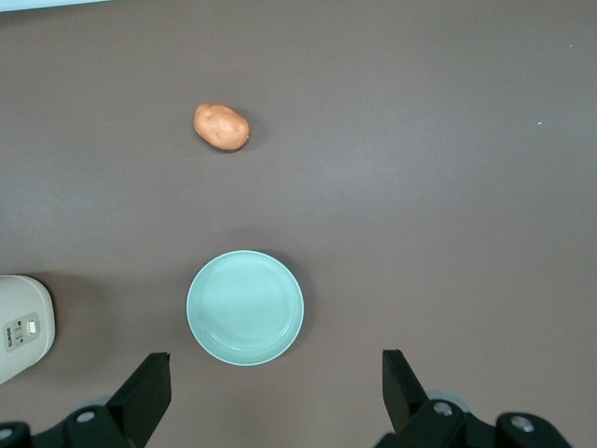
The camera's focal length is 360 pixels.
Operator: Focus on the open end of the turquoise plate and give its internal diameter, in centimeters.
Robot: 18.6 centimetres
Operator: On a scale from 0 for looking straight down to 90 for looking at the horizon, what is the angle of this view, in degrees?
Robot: 3°
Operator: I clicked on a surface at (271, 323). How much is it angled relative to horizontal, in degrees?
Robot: 2°
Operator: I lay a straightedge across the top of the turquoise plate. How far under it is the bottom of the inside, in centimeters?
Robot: 1.7 centimetres
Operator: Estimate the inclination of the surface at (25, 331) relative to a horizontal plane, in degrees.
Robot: 89°
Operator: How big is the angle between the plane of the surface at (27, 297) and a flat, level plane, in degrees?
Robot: 88°
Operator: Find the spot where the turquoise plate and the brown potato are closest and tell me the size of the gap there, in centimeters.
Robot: 16.8 centimetres
